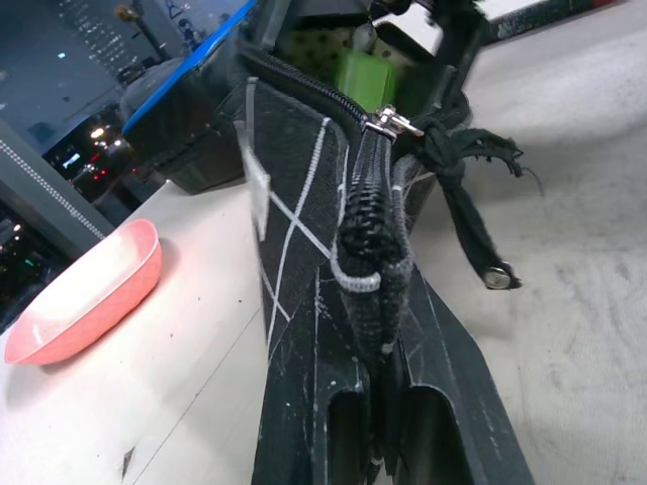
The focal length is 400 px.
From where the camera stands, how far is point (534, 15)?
32.4 cm

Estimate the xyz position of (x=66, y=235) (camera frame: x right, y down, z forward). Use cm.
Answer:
(-48.3, -2.2, 74.7)

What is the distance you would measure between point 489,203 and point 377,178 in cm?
15.3

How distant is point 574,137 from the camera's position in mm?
208

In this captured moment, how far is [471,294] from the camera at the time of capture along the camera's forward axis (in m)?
0.168

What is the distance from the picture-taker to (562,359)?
0.130 metres

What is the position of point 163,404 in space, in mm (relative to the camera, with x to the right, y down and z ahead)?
(-89, 87, 221)

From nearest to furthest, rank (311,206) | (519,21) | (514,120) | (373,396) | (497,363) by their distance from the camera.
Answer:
(373,396), (311,206), (497,363), (514,120), (519,21)

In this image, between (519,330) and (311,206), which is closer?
(311,206)

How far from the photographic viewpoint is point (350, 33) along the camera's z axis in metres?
0.147

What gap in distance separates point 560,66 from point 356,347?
0.288 m

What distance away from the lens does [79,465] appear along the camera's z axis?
21.8 cm

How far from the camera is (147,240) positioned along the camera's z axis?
390mm

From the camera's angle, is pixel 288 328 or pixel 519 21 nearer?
pixel 288 328

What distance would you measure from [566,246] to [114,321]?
31.9 cm

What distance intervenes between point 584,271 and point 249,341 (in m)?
0.165

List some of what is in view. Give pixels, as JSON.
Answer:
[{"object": "zipper pull cord", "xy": [459, 217]}]

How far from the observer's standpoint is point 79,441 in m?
0.236
